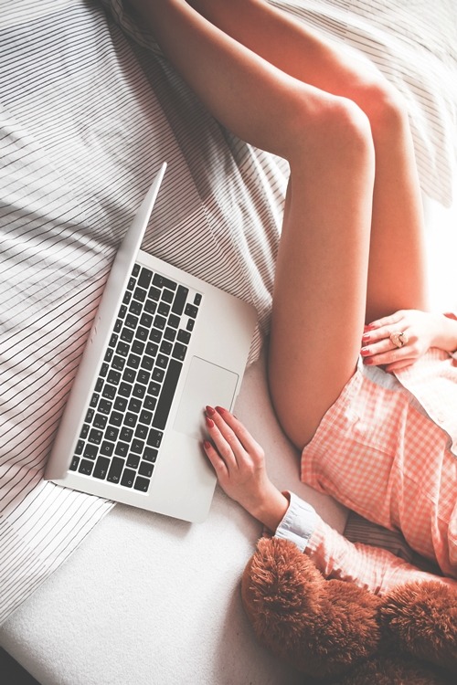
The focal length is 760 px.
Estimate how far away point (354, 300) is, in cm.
95.4
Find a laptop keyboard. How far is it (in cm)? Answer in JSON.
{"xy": [136, 381], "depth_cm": 92.5}
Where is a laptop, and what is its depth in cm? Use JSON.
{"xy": [152, 384], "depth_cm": 94.0}
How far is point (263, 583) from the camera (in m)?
0.907
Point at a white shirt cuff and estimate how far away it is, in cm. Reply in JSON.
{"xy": [297, 522], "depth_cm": 98.5}
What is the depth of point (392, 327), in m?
1.005
